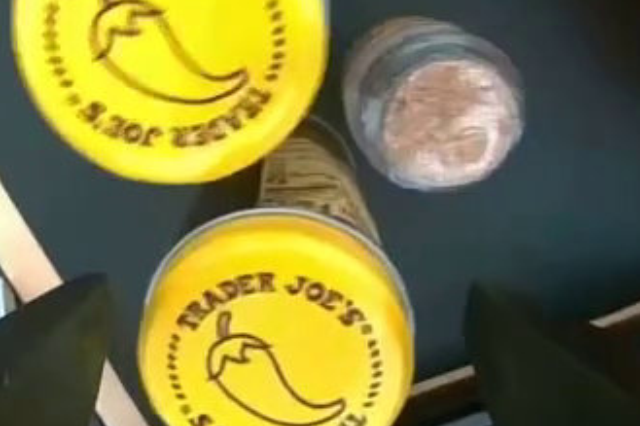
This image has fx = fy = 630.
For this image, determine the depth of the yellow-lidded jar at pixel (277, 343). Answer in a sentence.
I'd estimate 107 mm.
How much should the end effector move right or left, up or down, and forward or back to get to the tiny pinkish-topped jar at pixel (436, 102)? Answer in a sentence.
That's 35 mm right, 25 mm up and 43 mm forward.
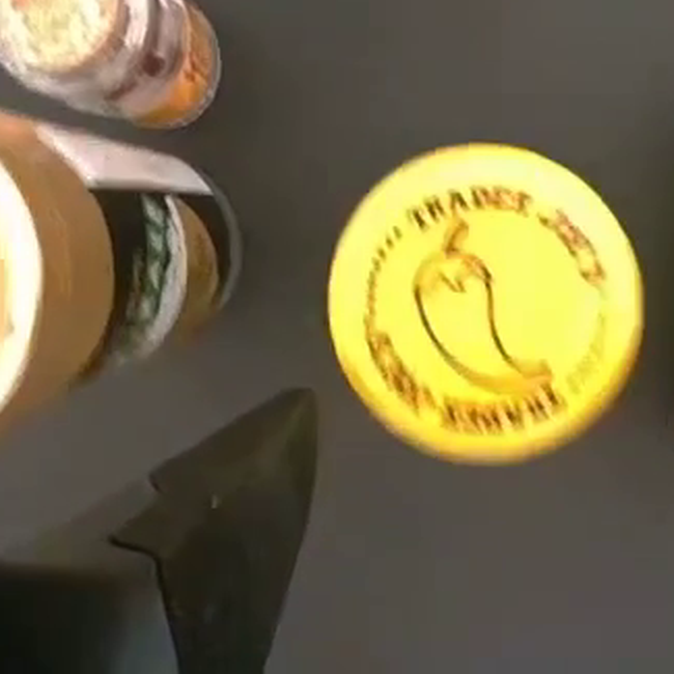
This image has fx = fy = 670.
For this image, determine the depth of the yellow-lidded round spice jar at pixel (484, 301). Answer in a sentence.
I'd estimate 103 mm.
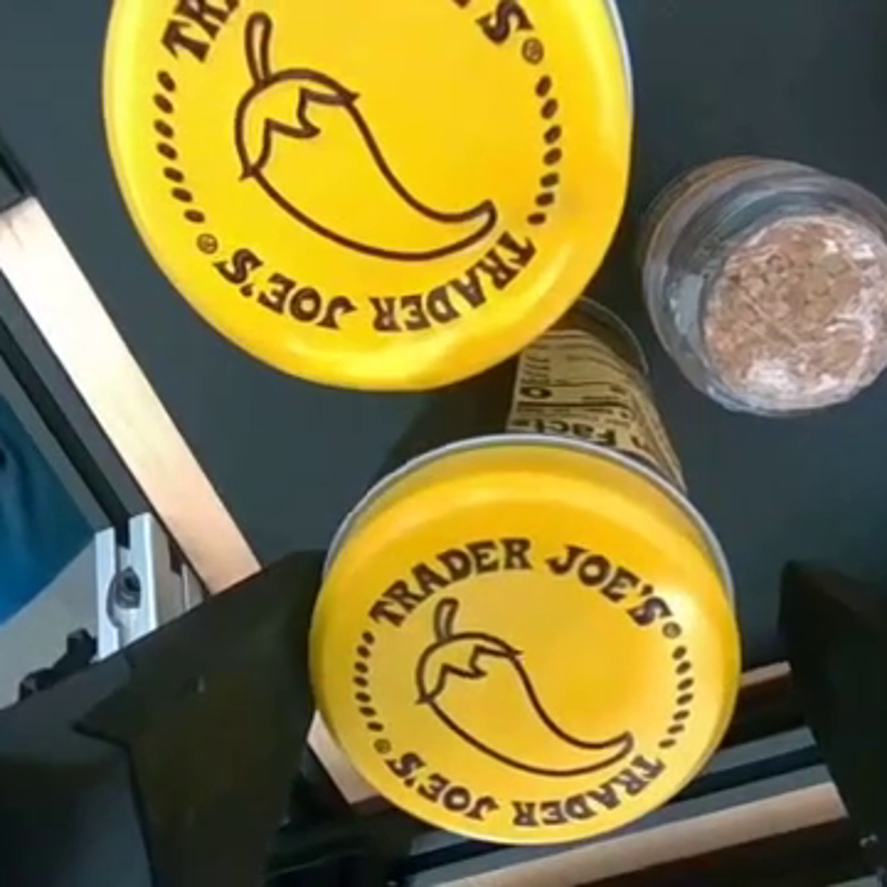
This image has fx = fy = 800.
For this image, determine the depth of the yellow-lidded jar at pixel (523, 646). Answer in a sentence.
I'd estimate 86 mm.
